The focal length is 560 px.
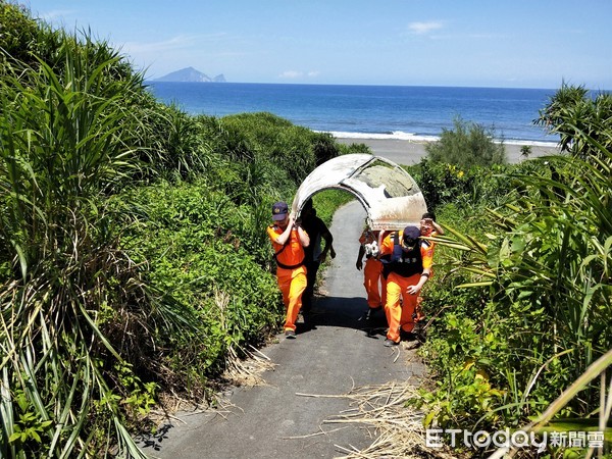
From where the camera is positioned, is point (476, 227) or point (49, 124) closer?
point (49, 124)

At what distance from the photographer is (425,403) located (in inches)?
207

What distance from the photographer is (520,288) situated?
4.59 m

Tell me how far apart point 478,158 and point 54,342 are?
2264cm

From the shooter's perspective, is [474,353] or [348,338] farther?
[348,338]

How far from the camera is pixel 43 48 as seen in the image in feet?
32.5

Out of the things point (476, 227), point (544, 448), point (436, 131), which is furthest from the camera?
point (436, 131)

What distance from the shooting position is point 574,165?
13.0ft

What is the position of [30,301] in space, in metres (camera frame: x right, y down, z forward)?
(-2.33, 0.61, 4.72)

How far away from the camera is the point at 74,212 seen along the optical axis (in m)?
5.05

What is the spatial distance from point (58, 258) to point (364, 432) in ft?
10.8

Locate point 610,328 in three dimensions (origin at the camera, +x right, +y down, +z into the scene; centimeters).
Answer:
(210, 69, 385)

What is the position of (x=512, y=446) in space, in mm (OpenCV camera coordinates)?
(1462, 1534, 3953)

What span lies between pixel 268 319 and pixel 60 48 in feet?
18.6

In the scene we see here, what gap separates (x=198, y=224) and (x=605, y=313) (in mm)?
6484

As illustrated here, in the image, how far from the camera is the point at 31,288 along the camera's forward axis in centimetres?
476

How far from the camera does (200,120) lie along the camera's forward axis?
14562 millimetres

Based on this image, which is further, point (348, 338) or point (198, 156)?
point (198, 156)

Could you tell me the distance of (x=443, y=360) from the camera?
6.18 m

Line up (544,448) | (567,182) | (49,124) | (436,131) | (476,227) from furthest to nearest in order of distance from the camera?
(436,131)
(476,227)
(567,182)
(49,124)
(544,448)

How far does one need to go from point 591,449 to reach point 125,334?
4706 millimetres

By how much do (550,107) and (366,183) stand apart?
772 centimetres

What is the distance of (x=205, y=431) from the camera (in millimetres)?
5469
